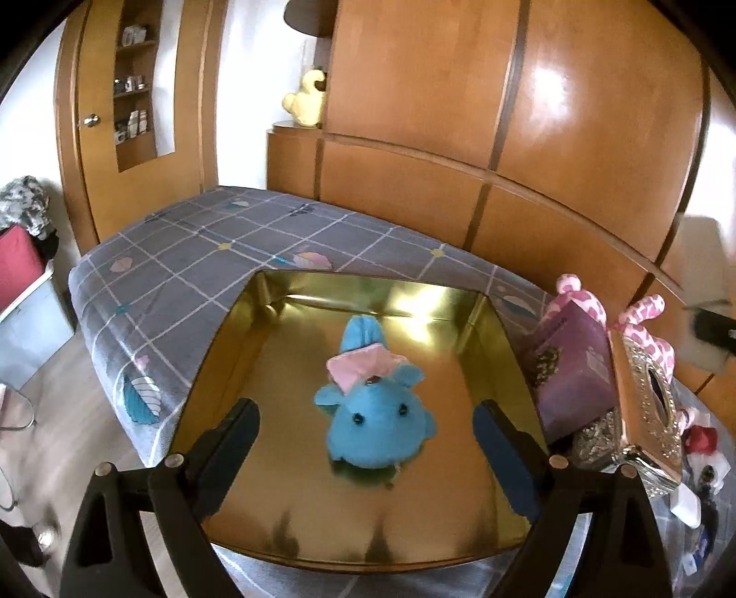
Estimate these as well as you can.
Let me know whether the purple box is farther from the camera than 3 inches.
Yep

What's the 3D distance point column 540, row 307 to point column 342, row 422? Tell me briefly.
Roughly 15.2 inches in a straight line.

